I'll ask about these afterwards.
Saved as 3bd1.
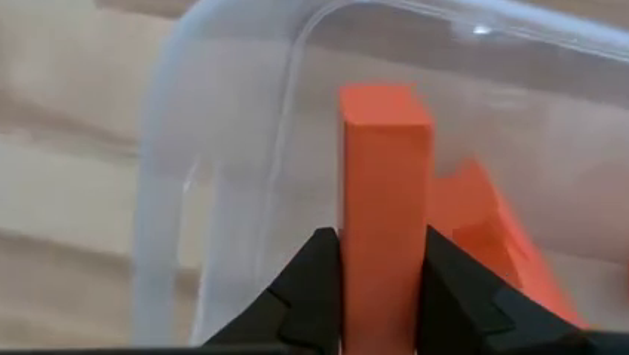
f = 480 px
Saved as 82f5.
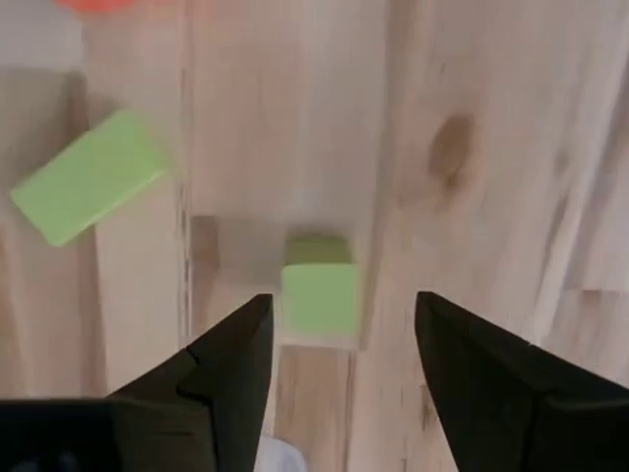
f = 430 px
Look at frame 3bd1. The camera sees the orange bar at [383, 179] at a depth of 80 mm.
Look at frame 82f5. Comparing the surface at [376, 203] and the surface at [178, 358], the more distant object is the surface at [376, 203].
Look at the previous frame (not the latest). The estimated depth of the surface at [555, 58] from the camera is 136 mm.
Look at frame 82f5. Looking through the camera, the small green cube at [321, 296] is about 173 mm away.
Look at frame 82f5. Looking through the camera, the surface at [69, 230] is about 179 mm away.
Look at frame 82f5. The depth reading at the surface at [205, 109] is 179 mm.
